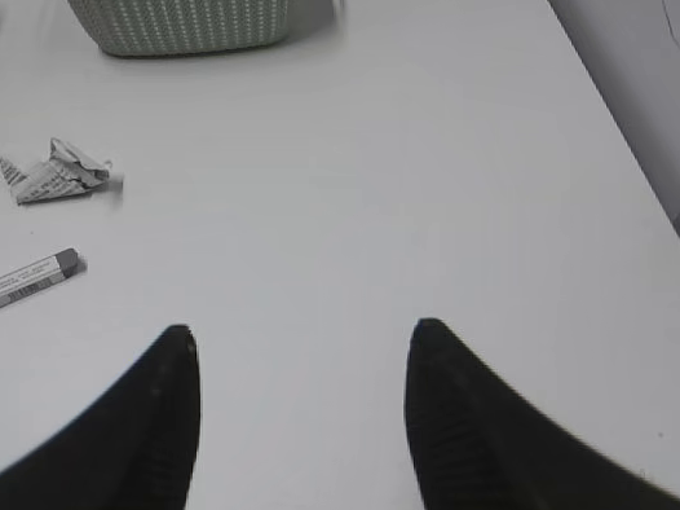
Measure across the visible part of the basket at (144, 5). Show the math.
Actual span ≈ 17.3 cm
Opposite edges: (70, 5), (292, 5)
Apparent span = 292 - 70 = 222 px
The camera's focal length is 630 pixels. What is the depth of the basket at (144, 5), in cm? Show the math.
Distance = focal length × actual span / apparent span = 630 × 17.3 / 222 = 49.1 cm
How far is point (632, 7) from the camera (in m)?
0.512
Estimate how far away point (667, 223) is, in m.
0.420
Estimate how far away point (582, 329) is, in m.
0.374
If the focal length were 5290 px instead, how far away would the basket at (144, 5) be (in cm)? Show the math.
Distance = focal length × actual span / apparent span = 5290 × 17.3 / 222 = 412.2 cm
